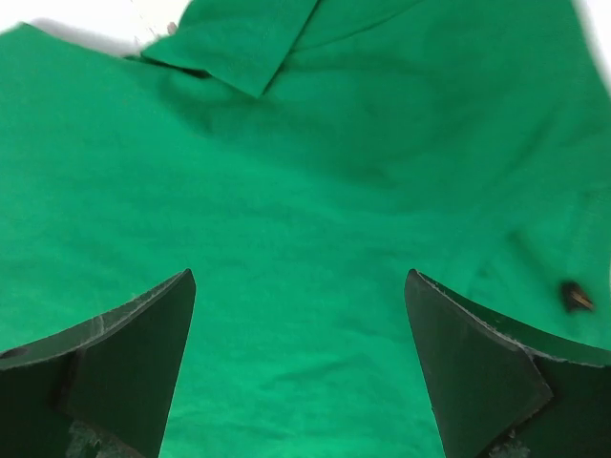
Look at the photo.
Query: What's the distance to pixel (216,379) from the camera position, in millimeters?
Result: Roughly 307 mm
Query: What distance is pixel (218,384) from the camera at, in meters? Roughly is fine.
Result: Roughly 0.31 m
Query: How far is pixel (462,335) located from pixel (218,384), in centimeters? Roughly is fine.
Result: Roughly 26 cm
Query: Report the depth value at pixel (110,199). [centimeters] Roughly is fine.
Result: Roughly 28 cm
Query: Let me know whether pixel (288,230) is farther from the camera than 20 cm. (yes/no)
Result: Yes
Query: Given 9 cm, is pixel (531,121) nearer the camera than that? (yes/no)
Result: No
